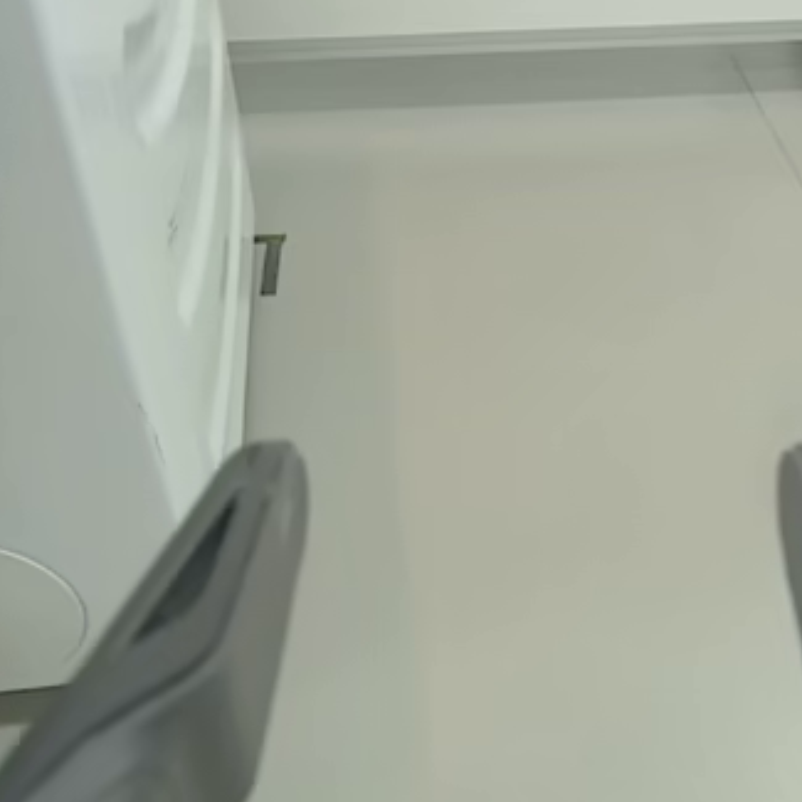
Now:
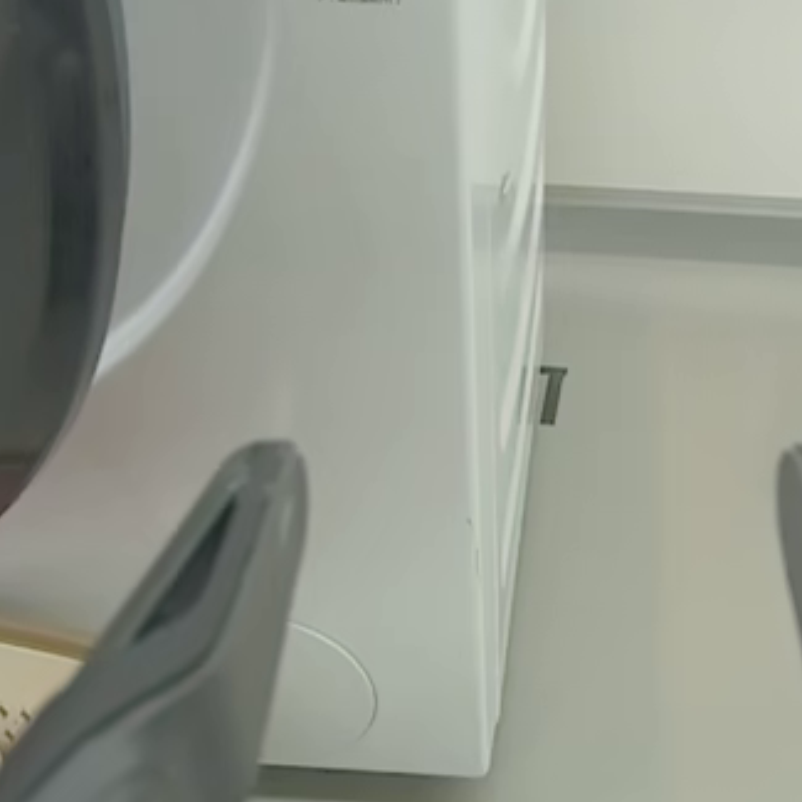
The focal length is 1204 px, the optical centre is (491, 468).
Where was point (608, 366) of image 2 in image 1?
[327, 226]
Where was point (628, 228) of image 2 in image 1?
[338, 81]
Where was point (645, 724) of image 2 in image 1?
[387, 588]
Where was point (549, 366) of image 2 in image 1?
[264, 234]
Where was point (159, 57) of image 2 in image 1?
out of view
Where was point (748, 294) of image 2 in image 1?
[467, 138]
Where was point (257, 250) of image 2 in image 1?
out of view
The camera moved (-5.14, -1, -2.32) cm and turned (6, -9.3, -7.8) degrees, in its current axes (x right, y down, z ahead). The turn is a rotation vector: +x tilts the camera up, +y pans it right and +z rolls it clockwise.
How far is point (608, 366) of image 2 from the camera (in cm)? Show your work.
Same point in image 1: (327, 226)
Lens distortion: small
Without the rotation = (327, 226) rotated by (-6, 9.3, 7.8) degrees = (549, 350)
Shift in x = 549 - 608 = -59 px
Pixels from centre = 549 - 491 = 58 px
Depth = (focal length * move right - pixels from centre * move ahead) / shift = (1204 * (-5.14) - 58 * (-2.32)) / (-59) = (-6188.56 - (-134.56)) / (-59) = -6054 / (-59) = 102.6 cm
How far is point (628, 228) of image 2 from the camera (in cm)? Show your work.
Same point in image 1: (338, 81)
Lens distortion: small
Without the rotation = (338, 81) rotated by (-6, 9.3, 7.8) degrees = (579, 214)
Shift in x = 579 - 628 = -49 px
Pixels from centre = 579 - 491 = 88 px
Depth = (focal length * move right - pixels from centre * move ahead) / shift = (1204 * (-5.14) - 88 * (-2.32)) / (-49) = (-6188.56 - (-204.16)) / (-49) = -5984.4 / (-49) = 122.1 cm
